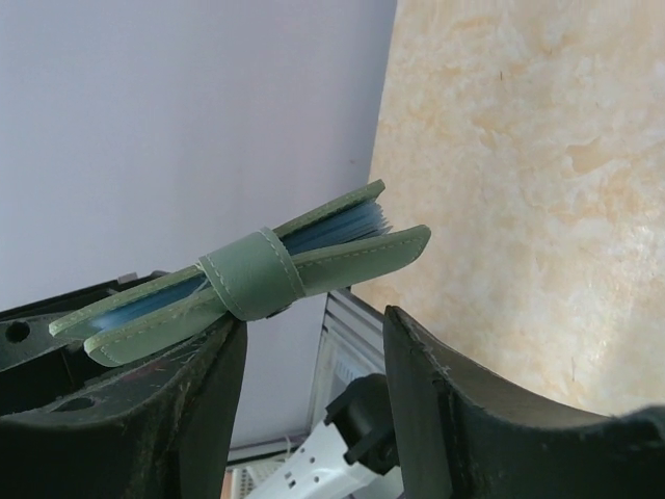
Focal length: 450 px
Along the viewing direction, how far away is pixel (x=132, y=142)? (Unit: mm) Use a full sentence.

The camera is separated from pixel (x=132, y=142) by 559mm.

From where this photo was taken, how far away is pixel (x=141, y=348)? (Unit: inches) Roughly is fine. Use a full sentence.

Pixel (x=141, y=348) sits 5in from the camera.

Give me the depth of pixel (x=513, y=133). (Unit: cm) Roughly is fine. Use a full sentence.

The distance from the camera to pixel (x=513, y=133) is 46cm.

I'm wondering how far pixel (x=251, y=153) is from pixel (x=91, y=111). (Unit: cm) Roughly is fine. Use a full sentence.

The distance from pixel (x=91, y=111) to pixel (x=251, y=153) is 20cm.

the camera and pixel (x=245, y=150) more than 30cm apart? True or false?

true

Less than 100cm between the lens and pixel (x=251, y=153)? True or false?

true

